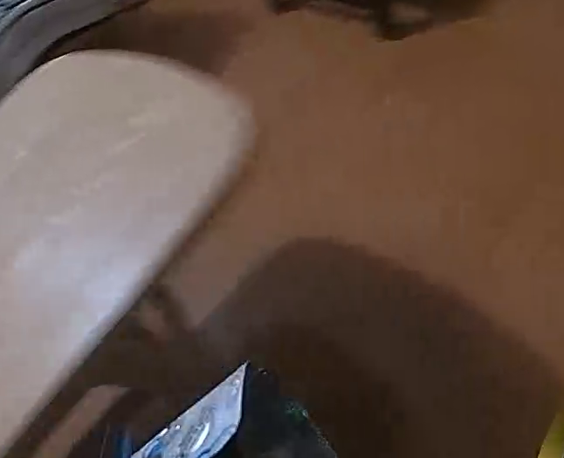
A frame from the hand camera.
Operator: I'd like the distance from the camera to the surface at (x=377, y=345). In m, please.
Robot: 0.748 m
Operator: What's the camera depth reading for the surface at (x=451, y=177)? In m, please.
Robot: 0.862 m
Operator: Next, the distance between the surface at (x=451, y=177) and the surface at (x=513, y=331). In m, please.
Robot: 0.287 m
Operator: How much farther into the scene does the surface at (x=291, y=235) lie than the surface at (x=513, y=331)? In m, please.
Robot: 0.247 m
